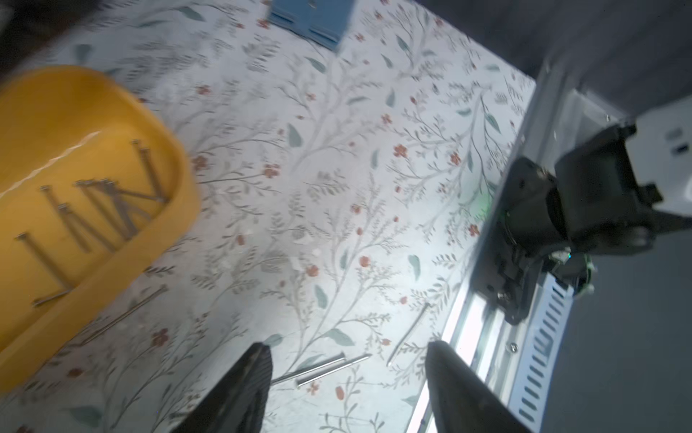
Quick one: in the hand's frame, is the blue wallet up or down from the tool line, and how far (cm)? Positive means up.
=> +16.3
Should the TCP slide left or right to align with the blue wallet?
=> left
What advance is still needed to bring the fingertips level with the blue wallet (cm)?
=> 34.3
